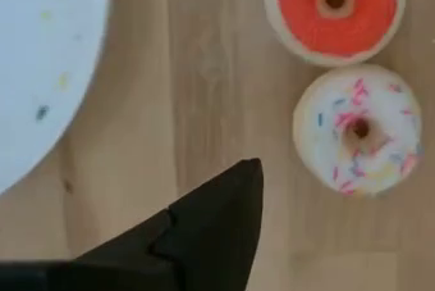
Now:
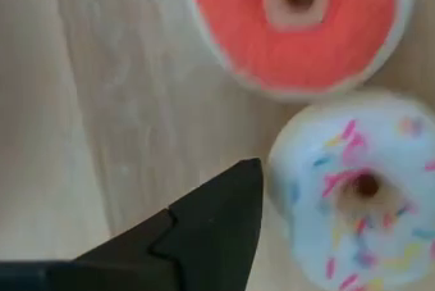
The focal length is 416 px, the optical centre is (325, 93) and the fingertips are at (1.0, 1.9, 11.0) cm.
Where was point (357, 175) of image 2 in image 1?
[358, 117]
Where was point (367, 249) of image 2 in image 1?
[359, 167]
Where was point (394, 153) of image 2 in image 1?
[384, 101]
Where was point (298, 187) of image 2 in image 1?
[322, 117]
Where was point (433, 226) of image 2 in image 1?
[403, 151]
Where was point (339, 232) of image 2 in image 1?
[345, 148]
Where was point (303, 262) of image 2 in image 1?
[319, 167]
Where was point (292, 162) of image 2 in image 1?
[319, 101]
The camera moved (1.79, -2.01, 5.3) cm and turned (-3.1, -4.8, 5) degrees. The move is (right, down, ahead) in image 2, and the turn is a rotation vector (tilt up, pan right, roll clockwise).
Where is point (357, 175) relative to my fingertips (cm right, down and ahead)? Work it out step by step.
In image 1: (358, 117)
Lens distortion: small
With the camera's turn undone = (358, 117) rotated by (3.1, 4.8, -5) degrees = (394, 90)
Shift in y = 90 - 175 = -85 px
Pixels from centre = 90 - 93 = -3 px
Depth = (focal length * move down - pixels from centre * move ahead) / shift = (416 * (-2.01) - (-3) * 5.3) / (-85) = (-836.16 - (-15.9)) / (-85) = -820.26 / (-85) = 9.7 cm
Right of the camera = (x - centre x) * depth / focal length = (357 - 325) * 9.7 / 416 = 0.7 cm
Down from the camera = (y - centre y) * depth / focal length = (175 - 93) * 9.7 / 416 = 1.9 cm
Offset = (right, down, depth) - fingertips = (0.7, 1.9, 9.7) - (1.0, 1.9, 11.0) = (-0.3, 0.0, -1.3) cm
Between the fingers? yes
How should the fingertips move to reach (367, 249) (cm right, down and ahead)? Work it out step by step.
In image 1: (359, 167)
Lens distortion: small
With the camera's turn undone = (359, 167) rotated by (3.1, 4.8, -5) degrees = (399, 140)
Shift in y = 140 - 249 = -109 px
Pixels from centre = 140 - 93 = 47 px
Depth = (focal length * move down - pixels from centre * move ahead) / shift = (416 * (-2.01) - 47 * 5.3) / (-109) = (-836.16 - 249.1) / (-109) = -1085.26 / (-109) = 10.0 cm
Right of the camera = (x - centre x) * depth / focal length = (367 - 325) * 10.0 / 416 = 1.0 cm
Down from the camera = (y - centre y) * depth / focal length = (249 - 93) * 10.0 / 416 = 3.8 cm
Offset = (right, down, depth) - fingertips = (1.0, 3.8, 10.0) - (1.0, 1.9, 11.0) = (0.0, 1.9, -1.0) cm
Between the fingers? maybe
